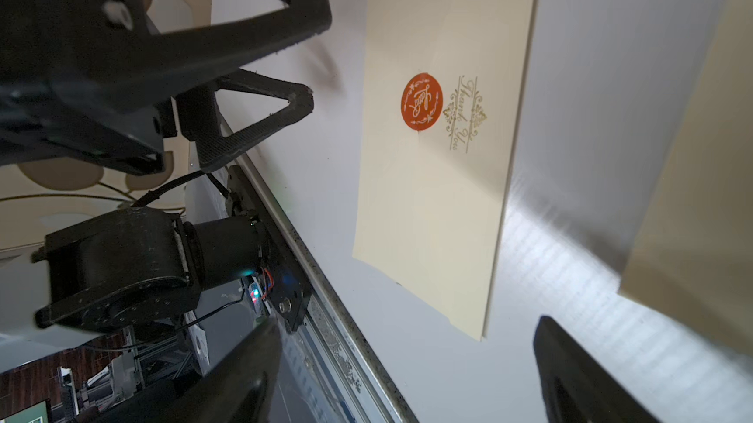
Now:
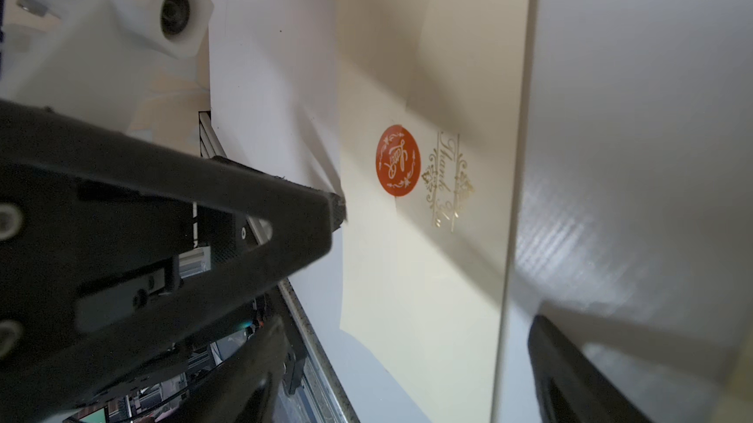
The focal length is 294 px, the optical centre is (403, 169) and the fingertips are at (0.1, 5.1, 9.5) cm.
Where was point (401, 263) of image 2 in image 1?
[419, 185]
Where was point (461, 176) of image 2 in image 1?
[477, 108]
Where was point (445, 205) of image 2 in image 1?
[462, 132]
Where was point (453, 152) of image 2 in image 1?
[471, 90]
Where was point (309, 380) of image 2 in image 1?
[313, 315]
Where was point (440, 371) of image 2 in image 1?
[447, 267]
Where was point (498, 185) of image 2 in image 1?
[506, 112]
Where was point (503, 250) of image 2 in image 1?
[507, 160]
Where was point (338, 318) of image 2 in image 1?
[349, 248]
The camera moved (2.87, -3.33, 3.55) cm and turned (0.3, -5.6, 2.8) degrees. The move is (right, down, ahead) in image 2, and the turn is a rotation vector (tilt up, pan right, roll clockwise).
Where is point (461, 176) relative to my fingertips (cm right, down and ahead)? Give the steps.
Match in image 1: (477, 108)
Lens distortion: small, but non-square pixels can throw off triangulation
Depth by eye ~ 11.1 cm
Right of the camera = (x - centre x) * depth / focal length = (461 - 403) * 11.1 / 294 = 2.2 cm
Down from the camera = (y - centre y) * depth / focal length = (176 - 169) * 11.1 / 294 = 0.3 cm
Offset = (right, down, depth) - fingertips = (2.2, 0.3, 11.1) - (0.1, 5.1, 9.5) = (2.1, -4.8, 1.6) cm
Would closing now pinch that exact spot? no
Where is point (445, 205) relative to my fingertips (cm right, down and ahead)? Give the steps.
Match in image 1: (462, 132)
Lens distortion: small
With the camera's turn undone = (462, 132) rotated by (-0.3, 5.6, -2.8) degrees = (491, 129)
Parallax in y = 129 - 205 = -76 px
Pixels from centre = 129 - 169 = -40 px
Depth = (focal length * move down - pixels from centre * move ahead) / parallax = (294 * (-3.33) - (-40) * 3.55) / (-76) = (-979.02 - (-142)) / (-76) = -837.02 / (-76) = 11.0 cm
Right of the camera = (x - centre x) * depth / focal length = (445 - 403) * 11.0 / 294 = 1.6 cm
Down from the camera = (y - centre y) * depth / focal length = (205 - 169) * 11.0 / 294 = 1.3 cm
Offset = (right, down, depth) - fingertips = (1.6, 1.3, 11.0) - (0.1, 5.1, 9.5) = (1.5, -3.8, 1.5) cm
Would closing now pinch that exact spot? no
